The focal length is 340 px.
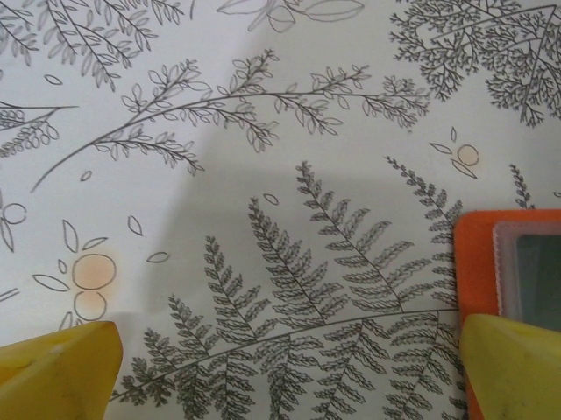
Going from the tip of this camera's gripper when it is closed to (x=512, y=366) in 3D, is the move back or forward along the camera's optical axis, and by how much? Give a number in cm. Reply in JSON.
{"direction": "back", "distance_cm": 2.0}

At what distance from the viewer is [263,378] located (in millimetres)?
102

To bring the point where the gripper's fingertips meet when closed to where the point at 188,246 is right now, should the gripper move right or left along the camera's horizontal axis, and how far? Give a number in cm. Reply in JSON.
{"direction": "left", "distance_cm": 3.1}

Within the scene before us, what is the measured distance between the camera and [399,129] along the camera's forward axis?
4.50 inches

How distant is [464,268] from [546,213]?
0.105ft

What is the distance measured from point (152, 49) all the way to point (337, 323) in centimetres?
10.7

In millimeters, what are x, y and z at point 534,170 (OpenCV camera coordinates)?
(86, -14, 115)

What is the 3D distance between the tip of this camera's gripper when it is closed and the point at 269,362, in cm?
1.6

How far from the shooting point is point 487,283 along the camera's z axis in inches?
4.10

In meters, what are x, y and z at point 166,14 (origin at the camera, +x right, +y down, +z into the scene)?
(-0.039, -0.066, 0.114)

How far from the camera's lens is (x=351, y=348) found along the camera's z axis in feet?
0.343

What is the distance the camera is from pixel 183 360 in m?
0.101

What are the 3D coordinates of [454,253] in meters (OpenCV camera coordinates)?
(0.055, 0.014, 0.110)

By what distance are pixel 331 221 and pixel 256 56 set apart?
0.061m

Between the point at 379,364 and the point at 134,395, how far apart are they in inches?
2.91

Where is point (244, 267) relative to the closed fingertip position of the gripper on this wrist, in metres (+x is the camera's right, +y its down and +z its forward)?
(-0.014, -0.017, 0.012)

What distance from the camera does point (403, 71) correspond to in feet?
0.384

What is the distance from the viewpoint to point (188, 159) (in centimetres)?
10.9

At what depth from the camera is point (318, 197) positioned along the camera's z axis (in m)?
0.110

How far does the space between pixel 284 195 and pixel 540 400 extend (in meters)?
0.078

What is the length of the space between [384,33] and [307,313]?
9.9 cm

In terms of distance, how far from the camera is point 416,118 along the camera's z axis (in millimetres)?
115
